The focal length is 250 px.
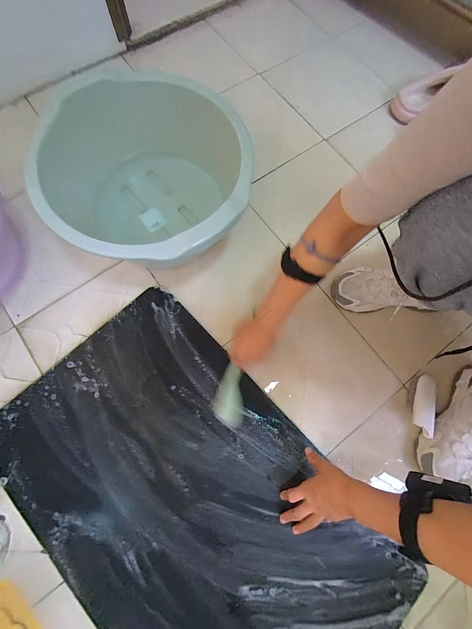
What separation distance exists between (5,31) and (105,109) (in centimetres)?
52.8

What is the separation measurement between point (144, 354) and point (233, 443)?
252 mm

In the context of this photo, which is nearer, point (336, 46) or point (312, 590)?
point (312, 590)

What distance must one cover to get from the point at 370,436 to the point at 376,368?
13.9cm

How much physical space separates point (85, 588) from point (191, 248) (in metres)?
0.600

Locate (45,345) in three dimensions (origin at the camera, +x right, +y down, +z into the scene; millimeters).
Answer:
(-396, 65, 516)

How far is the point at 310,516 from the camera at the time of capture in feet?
1.380

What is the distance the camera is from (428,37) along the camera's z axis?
2.408 ft

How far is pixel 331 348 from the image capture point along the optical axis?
533 mm

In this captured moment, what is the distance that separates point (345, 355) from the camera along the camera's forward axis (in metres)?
0.537

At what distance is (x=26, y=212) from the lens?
1.854 feet

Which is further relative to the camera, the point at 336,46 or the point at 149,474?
the point at 336,46

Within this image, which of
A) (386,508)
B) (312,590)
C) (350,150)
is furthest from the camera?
(350,150)

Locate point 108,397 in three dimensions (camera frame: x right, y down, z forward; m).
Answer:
(-0.255, 0.167, 0.497)

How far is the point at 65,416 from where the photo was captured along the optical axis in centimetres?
48.6

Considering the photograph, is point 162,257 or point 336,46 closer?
point 162,257

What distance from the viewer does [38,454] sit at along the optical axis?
1.532 feet

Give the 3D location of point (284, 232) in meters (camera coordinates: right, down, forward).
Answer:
(0.115, -0.196, 0.592)

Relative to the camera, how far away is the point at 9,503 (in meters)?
0.455

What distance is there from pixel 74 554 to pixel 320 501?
436mm

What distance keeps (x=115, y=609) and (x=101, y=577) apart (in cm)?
5.1

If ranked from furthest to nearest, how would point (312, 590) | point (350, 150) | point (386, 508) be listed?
point (350, 150)
point (312, 590)
point (386, 508)

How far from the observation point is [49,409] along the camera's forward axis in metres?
0.489
